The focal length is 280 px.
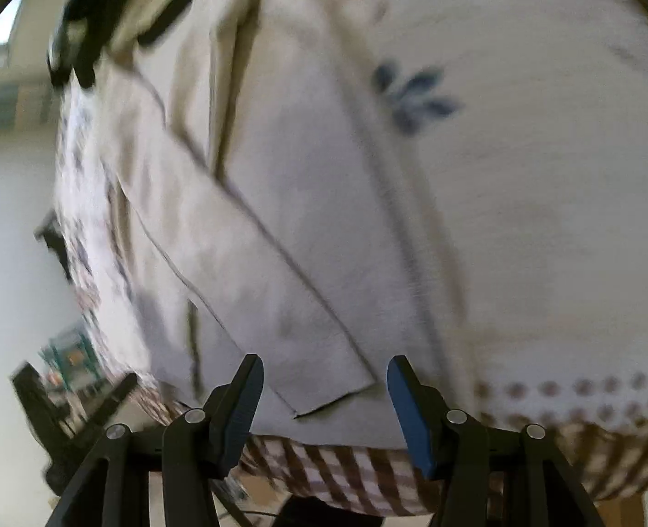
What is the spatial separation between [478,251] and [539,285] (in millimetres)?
32

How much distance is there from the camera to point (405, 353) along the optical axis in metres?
0.128

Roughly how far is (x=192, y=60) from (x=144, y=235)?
0.618 feet

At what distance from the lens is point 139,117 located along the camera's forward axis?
9.33 inches

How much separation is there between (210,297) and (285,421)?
0.113 meters

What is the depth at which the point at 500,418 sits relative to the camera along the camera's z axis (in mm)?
105

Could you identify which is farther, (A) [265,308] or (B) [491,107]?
(A) [265,308]

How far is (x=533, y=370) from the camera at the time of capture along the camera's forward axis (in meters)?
0.096

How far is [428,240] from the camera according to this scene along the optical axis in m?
0.113

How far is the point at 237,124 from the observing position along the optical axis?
16.1 centimetres

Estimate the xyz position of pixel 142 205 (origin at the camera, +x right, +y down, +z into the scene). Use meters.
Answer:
(-0.182, -0.062, 0.235)

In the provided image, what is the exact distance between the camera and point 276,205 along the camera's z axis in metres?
0.155

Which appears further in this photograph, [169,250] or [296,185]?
[169,250]

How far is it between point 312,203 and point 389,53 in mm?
89

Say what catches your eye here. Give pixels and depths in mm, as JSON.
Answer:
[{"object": "floral cloth", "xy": [556, 206], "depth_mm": 82}]

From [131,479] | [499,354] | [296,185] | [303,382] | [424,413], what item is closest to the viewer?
[131,479]

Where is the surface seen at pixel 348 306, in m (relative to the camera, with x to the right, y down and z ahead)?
(0.013, 0.022, 0.141)

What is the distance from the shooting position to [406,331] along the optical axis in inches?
4.94
